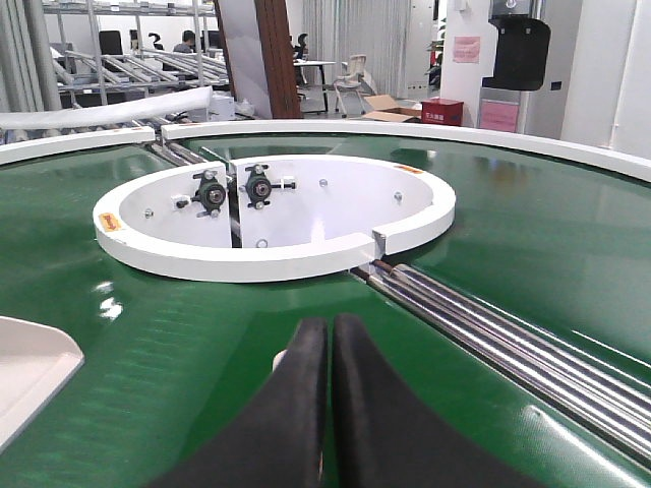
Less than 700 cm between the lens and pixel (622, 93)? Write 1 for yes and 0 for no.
1
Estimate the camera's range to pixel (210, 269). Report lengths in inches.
approximately 25.9 in
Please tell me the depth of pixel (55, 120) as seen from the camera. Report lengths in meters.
approximately 1.858 m
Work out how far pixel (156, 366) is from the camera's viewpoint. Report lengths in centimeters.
approximately 50.4 cm
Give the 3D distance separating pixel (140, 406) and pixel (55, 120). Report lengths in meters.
approximately 1.724 m
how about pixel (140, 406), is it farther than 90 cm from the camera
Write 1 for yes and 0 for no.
0
